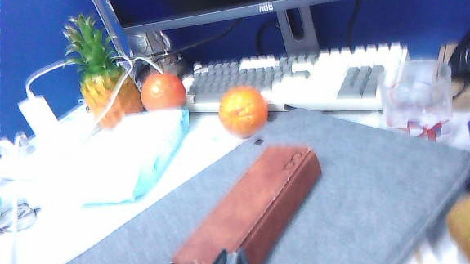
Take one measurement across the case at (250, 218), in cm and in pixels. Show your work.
True size ≈ 6.6 cm
Endpoints: (224, 196), (276, 241)
Size in pixels = sqrt((276 - 224)^2 + (241 - 196)^2) = 69 px
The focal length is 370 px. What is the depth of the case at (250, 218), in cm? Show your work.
Depth = focal length * true size / size in pixels = 370 * 6.6 / 69 = 35.4 cm
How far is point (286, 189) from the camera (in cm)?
34.2
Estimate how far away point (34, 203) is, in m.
0.58
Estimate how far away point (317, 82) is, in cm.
59.6
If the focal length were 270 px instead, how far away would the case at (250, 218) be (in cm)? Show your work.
Depth = focal length * true size / size in pixels = 270 * 6.6 / 69 = 25.8 cm
